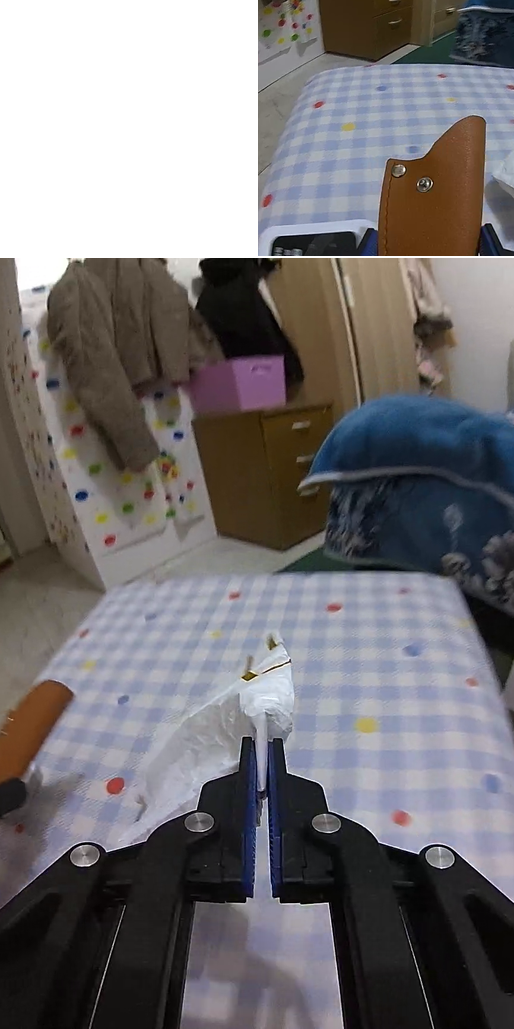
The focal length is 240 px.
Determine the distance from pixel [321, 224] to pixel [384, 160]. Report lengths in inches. Best guess: 3.7 inches.
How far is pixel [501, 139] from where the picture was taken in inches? Depth: 10.0 inches.
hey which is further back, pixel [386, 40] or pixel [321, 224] It's pixel [386, 40].
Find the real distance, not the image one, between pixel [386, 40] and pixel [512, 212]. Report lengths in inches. It's about 55.3 inches.
